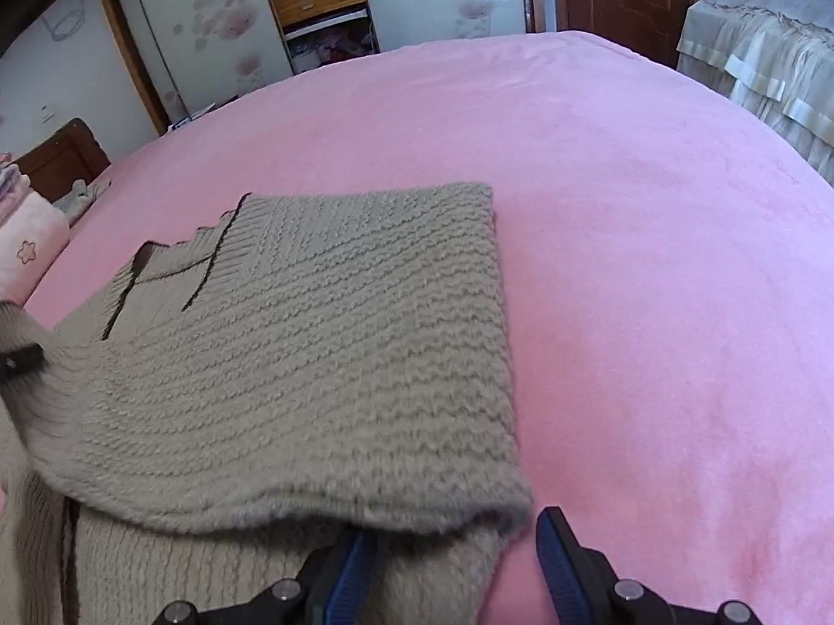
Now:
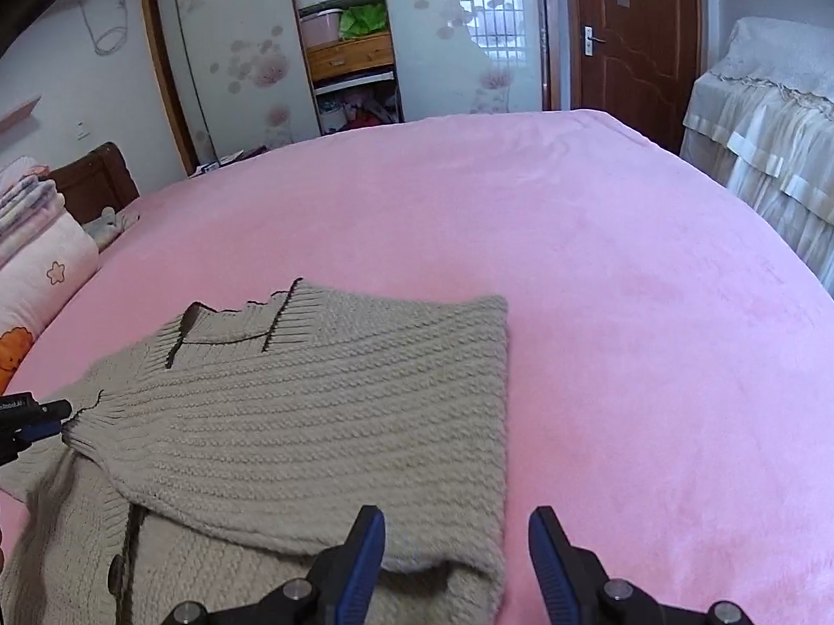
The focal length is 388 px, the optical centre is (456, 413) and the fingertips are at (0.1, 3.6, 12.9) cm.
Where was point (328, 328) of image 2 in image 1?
[276, 236]
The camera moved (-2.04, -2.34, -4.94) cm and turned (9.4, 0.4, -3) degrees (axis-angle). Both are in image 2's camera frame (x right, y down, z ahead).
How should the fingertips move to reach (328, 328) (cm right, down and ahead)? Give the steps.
Match in image 1: (276, 236)
Lens distortion: too large to triangulate
Estimated depth ≈ 29.7 cm
Right of the camera ≈ -10.3 cm
Down from the camera ≈ -6.8 cm
From the fingertips = (right, down, depth) − fingertips = (-10.3, -6.8, 29.7) − (0.1, 3.6, 12.9) = (-10.4, -10.4, 16.8) cm
Is that point where the fingertips would close? no
